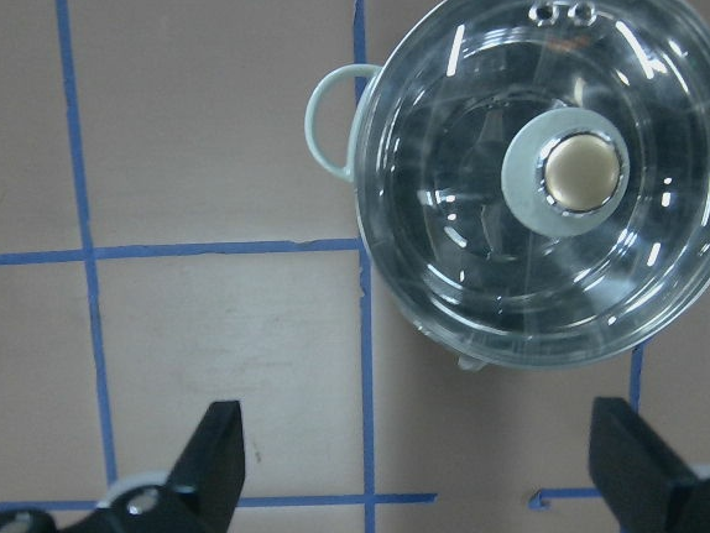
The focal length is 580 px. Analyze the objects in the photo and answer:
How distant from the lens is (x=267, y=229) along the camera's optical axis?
498mm

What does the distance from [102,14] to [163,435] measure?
0.36m

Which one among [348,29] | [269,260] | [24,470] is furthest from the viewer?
[24,470]

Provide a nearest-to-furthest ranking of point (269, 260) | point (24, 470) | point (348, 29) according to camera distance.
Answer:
point (348, 29) < point (269, 260) < point (24, 470)

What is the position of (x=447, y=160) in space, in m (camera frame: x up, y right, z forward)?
(0.076, 0.066, 0.412)

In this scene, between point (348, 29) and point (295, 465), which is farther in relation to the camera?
point (295, 465)

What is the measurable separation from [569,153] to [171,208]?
0.34 meters

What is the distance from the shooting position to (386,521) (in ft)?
1.76

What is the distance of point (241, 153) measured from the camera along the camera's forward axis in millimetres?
488

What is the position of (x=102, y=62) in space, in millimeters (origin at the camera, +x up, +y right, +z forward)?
(167, -206, 480)

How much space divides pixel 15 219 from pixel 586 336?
0.47 m

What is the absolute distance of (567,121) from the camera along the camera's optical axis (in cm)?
30.3

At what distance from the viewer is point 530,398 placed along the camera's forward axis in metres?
0.51

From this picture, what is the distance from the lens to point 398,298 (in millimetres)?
363

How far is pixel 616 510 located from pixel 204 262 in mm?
428

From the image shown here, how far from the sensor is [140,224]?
50.1 cm

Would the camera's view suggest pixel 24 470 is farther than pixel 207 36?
Yes

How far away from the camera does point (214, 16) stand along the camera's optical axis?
47.0 cm

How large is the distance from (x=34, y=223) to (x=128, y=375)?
0.15 metres

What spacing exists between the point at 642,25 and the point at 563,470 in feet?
1.24

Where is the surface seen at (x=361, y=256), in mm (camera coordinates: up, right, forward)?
(8, 6, 498)

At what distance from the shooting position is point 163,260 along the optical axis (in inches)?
19.90

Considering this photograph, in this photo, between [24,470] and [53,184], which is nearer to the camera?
[53,184]
